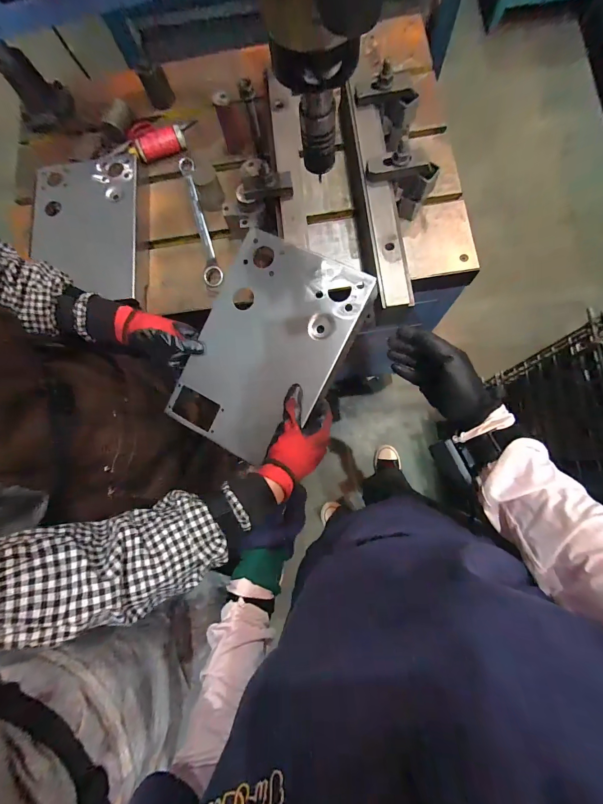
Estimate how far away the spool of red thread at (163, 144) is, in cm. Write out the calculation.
Opposite edges: (135, 151), (184, 136)
Real size: about 10.2 cm
Apparent size = sqrt((184 - 135)^2 + (151 - 136)^2) = 51 px
Focal length: about 330 px
Depth = focal length * real size / apparent size = 330 * 10.2 / 51 = 66.0 cm
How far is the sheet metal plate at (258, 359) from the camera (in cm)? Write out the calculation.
Opposite edges: (318, 253), (221, 447)
Real size: about 30.8 cm
Apparent size = sqrt((318 - 221)^2 + (447 - 253)^2) = 217 px
Depth = focal length * real size / apparent size = 330 * 30.8 / 217 = 46.8 cm
